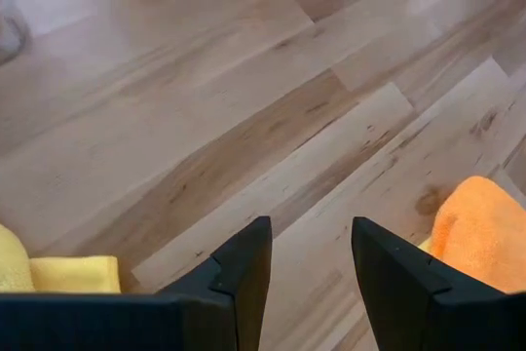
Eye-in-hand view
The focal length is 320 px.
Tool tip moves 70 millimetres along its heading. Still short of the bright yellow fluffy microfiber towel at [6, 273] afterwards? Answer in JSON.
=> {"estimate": false}
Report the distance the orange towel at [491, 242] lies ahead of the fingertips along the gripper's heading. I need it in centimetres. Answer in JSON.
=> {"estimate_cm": 10.6}
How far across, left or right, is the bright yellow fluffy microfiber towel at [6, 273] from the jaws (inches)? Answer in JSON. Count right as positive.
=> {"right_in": -6.3}
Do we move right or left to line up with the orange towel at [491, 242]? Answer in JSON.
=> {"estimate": "right"}
